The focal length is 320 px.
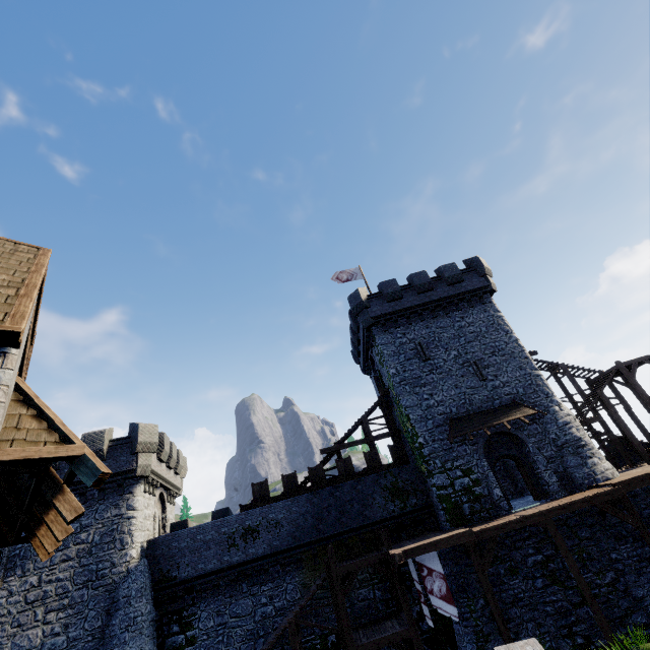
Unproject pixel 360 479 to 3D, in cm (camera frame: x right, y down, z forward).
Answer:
(233, 1029, 2159)

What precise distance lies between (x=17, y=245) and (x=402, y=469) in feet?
73.2

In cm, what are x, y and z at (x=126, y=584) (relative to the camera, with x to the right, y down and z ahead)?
(-1070, 1399, 1752)

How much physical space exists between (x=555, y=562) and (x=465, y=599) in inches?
201

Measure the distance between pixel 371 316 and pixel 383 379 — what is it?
17.3ft

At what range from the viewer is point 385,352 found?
24.1 meters

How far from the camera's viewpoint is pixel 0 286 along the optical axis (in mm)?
4160

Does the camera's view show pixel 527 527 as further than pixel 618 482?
Yes

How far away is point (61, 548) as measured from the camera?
18000 mm

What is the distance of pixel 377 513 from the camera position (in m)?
20.6

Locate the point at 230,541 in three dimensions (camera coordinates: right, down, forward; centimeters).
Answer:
(-582, 1328, 1991)

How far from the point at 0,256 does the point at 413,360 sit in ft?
72.4

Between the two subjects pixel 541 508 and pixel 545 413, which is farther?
pixel 545 413

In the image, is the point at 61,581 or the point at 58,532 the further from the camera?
the point at 61,581

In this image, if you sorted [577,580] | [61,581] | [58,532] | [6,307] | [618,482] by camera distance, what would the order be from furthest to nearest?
[61,581]
[618,482]
[577,580]
[58,532]
[6,307]

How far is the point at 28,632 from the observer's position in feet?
52.8

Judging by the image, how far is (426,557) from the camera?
51.4ft

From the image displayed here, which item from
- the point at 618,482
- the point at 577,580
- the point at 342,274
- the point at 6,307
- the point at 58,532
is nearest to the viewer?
the point at 6,307

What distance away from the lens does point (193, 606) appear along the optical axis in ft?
61.4

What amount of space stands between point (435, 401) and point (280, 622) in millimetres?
15661

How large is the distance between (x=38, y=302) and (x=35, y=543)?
468 cm

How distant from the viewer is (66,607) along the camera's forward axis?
55.0 ft

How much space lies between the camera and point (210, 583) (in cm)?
1925
